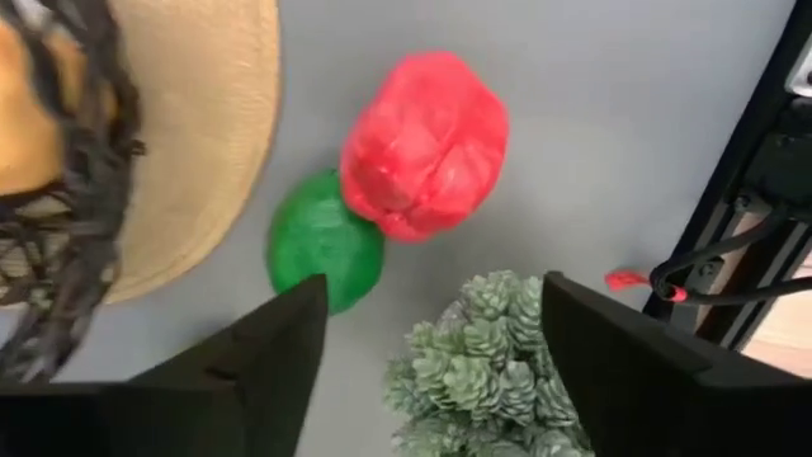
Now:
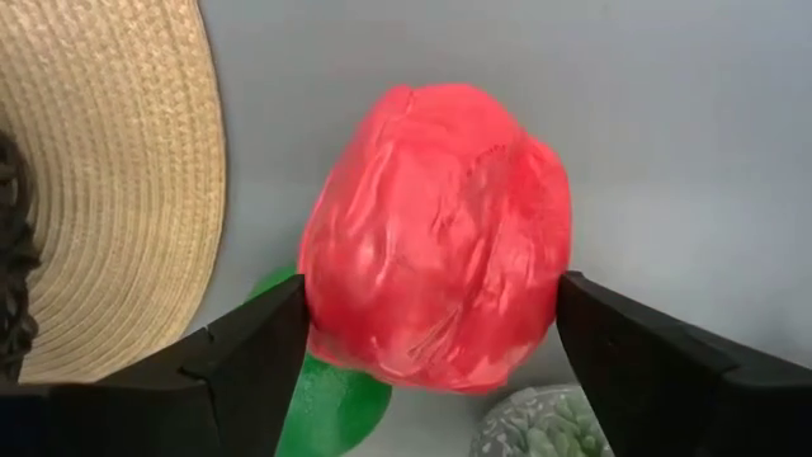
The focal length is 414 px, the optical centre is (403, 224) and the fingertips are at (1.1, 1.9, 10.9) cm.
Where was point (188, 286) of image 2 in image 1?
[238, 193]
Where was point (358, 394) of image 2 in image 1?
[364, 252]
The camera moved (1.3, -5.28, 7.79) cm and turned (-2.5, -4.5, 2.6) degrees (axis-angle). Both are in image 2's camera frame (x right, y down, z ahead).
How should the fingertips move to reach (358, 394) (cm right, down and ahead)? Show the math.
Same point in image 1: (364, 252)
Lens distortion: small
With the camera's turn undone = (364, 252) rotated by (2.5, 4.5, -2.6) degrees = (398, 235)
Disparity in y = 235 − 394 = -159 px
Pixels from centre = 235 − 224 = 11 px
Depth = (focal length × move down − pixels from centre × move ahead) / disparity = (414 × (-5.28) − 11 × 7.79) / (-159) = (-2185.92 − 85.69) / (-159) = -2271.61 / (-159) = 14.3 cm
Right of the camera = (x − centre x) × depth / focal length = (358 − 403) × 14.3 / 414 = -1.6 cm
Down from the camera = (y − centre y) × depth / focal length = (394 − 224) × 14.3 / 414 = 5.9 cm
Offset = (right, down, depth) − fingertips = (-1.6, 5.9, 14.3) − (1.1, 1.9, 10.9) = (-2.7, 4.0, 3.4) cm
Between the fingers? no
